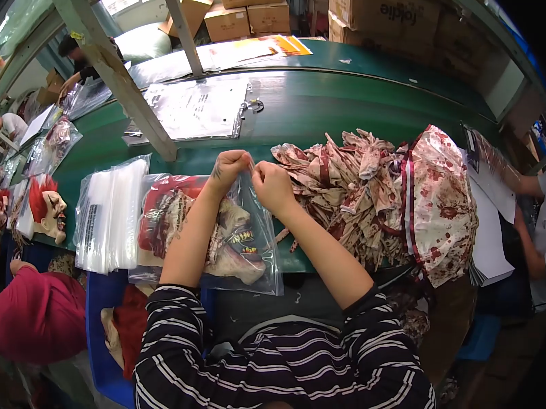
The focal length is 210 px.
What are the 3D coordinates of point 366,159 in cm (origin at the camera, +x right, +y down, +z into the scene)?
(18.8, -8.9, 38.4)

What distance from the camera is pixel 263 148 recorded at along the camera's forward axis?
1.873 feet

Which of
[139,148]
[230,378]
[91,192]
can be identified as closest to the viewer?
[230,378]

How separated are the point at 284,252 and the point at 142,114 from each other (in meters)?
0.461

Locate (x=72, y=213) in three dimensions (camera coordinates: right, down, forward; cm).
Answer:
(-72.2, 2.7, 50.2)

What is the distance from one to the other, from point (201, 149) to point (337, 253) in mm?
467

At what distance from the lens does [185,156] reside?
0.573 metres

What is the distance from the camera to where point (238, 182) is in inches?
19.61

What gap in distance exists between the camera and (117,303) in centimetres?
59.6

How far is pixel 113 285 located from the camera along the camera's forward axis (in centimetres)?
58.7

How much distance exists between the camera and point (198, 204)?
0.432 meters

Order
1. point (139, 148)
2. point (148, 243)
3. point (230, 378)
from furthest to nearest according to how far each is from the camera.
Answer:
1. point (139, 148)
2. point (148, 243)
3. point (230, 378)

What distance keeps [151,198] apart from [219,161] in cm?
18.5

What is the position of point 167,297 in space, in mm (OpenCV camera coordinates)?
(-186, 169, 319)

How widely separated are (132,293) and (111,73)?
78.0 cm

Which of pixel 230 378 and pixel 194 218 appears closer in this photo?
pixel 230 378

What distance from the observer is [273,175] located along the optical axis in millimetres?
397

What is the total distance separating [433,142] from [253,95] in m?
0.600

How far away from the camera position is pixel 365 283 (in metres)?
0.334

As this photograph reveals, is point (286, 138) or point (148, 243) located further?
point (286, 138)

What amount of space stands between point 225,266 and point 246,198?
6.14 inches

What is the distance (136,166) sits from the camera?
0.531 meters
